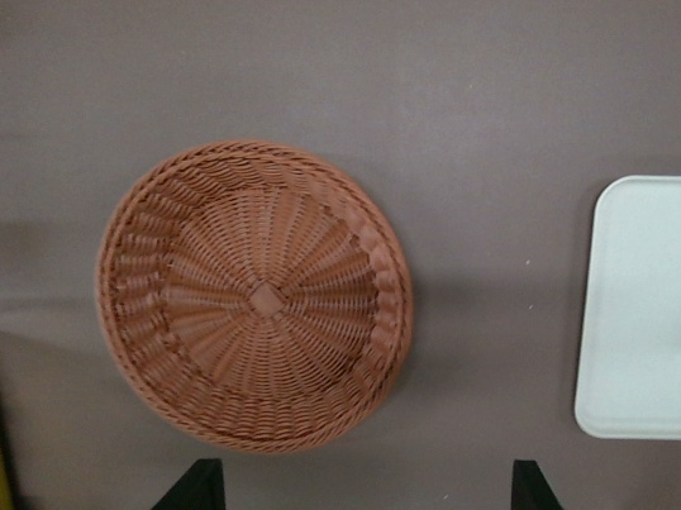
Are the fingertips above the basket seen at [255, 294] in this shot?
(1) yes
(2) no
2
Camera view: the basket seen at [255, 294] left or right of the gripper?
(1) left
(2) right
1
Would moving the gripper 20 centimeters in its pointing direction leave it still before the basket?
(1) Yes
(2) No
1
